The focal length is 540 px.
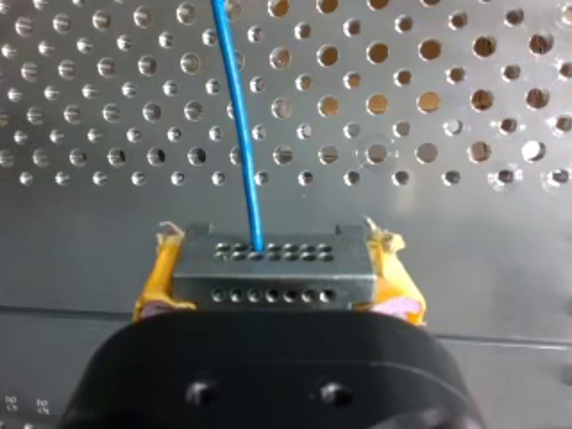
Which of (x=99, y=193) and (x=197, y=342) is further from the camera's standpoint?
(x=99, y=193)

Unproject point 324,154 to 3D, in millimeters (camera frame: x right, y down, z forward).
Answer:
(18, -28, 254)

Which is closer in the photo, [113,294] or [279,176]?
[279,176]

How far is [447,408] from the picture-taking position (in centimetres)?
7.1

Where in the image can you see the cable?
(238, 108)

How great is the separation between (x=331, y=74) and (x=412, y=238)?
0.273 feet

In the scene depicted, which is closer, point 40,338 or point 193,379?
point 193,379

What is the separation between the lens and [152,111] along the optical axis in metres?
0.269

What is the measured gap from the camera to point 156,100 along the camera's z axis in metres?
0.265

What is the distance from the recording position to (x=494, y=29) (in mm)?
225

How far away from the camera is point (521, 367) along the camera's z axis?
24.8 cm

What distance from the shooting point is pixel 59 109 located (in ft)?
0.908

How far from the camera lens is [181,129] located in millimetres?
265

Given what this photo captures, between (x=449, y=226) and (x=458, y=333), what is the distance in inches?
2.02

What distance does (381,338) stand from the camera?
82 mm

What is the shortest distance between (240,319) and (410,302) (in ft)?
0.143

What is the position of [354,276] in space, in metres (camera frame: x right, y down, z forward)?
(0.014, 0.013, 0.109)

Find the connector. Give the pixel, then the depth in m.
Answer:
(270, 269), 0.111 m

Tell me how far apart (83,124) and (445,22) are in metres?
0.180
